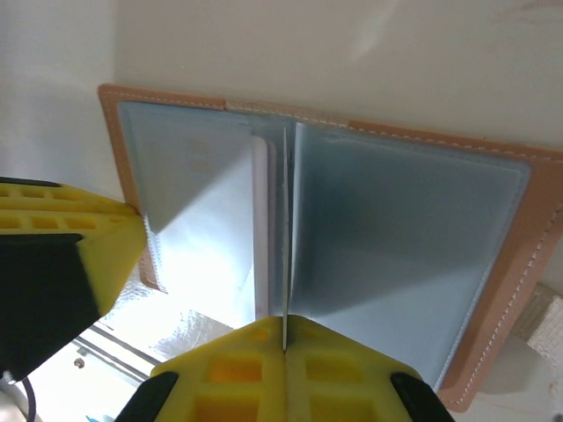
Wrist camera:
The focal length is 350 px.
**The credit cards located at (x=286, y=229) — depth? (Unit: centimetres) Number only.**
11.9

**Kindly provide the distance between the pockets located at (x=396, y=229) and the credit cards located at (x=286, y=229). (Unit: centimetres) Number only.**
3.6

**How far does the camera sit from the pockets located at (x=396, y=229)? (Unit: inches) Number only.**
4.1

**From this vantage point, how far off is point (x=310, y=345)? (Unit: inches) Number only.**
2.9

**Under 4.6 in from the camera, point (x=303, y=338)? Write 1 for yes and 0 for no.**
1

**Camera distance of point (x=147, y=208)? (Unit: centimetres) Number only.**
15.1

